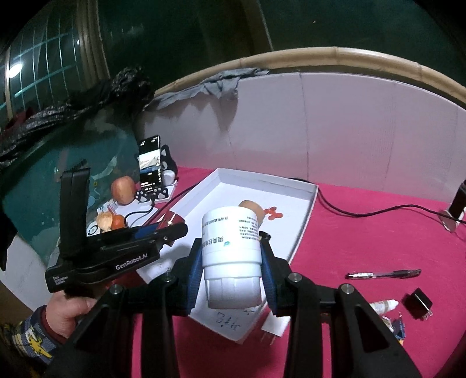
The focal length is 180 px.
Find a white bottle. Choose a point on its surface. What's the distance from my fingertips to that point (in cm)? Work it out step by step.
Where the fingertips would meet: pixel (233, 245), depth ≈ 12.9 cm
White bottle: pixel (232, 259), depth ≈ 8.8 cm
Forward = object depth - fingertip depth = 8.8 - 12.9 = -4.1 cm
Right of the fingertips ≈ -0.1 cm
Down from the fingertips ≈ -0.4 cm
Distance = √(forward² + right² + down²) = √((-4.1)² + (-0.1)² + (-0.4)²) = 4.1 cm
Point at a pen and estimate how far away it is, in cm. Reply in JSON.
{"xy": [369, 276], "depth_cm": 18.0}
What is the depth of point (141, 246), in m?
0.140
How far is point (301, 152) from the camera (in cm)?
37.2
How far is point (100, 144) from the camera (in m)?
0.439
